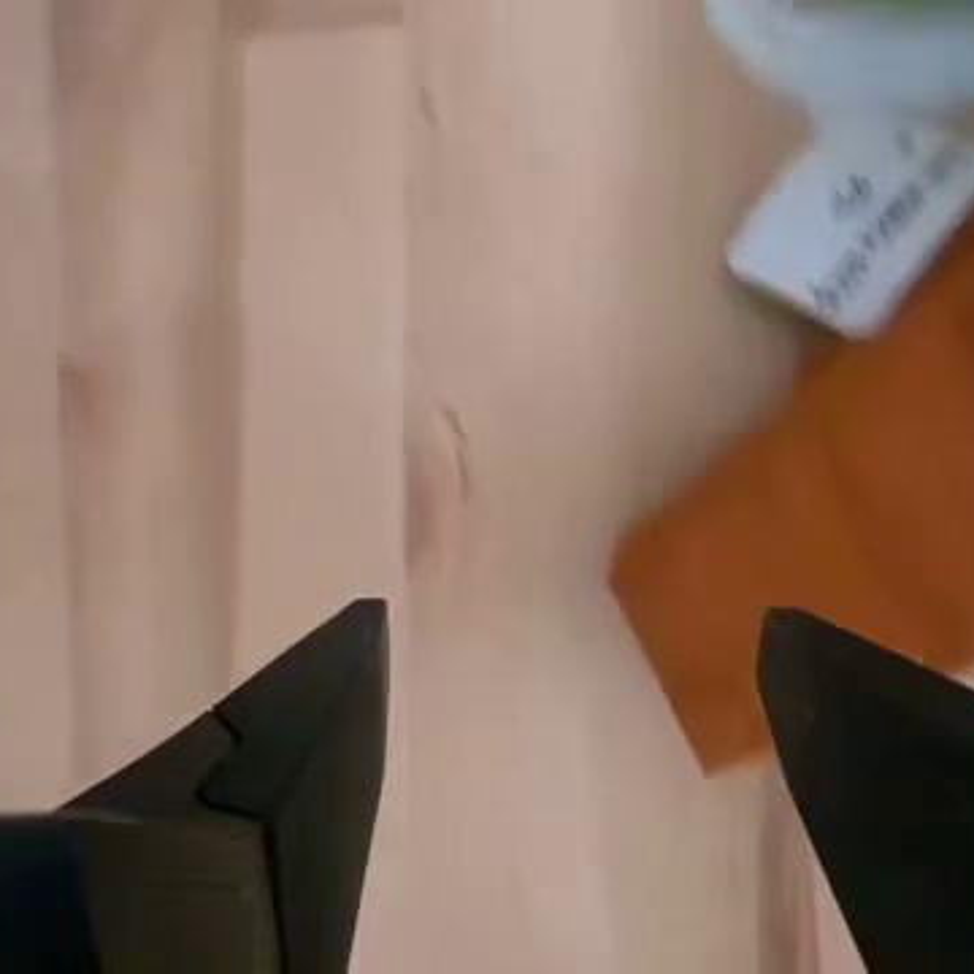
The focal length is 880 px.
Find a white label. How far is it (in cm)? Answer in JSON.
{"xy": [853, 220], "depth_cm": 18.1}
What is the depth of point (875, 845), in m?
0.08
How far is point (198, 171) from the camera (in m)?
0.22
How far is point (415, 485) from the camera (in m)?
0.21
